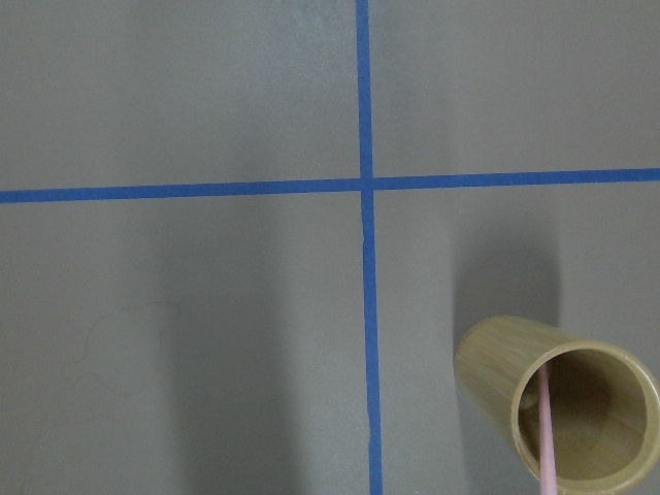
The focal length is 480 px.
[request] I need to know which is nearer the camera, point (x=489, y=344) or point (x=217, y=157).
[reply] Point (x=489, y=344).
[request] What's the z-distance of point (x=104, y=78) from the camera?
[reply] 0.381 m.
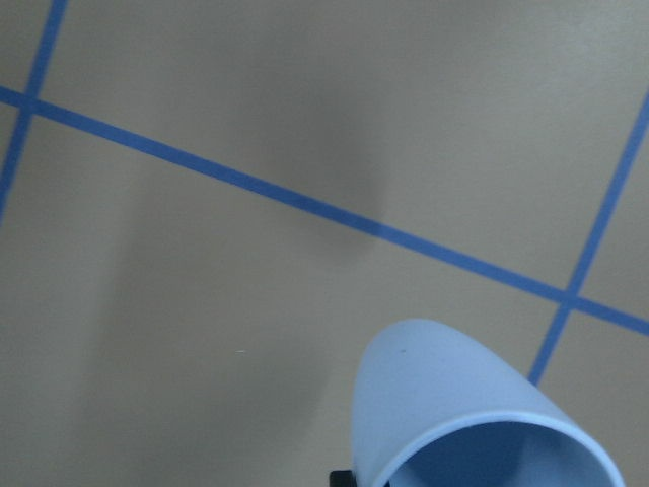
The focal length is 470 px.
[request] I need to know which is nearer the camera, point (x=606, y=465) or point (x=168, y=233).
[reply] Point (x=606, y=465).
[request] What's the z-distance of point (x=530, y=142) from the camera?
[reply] 0.294 m.
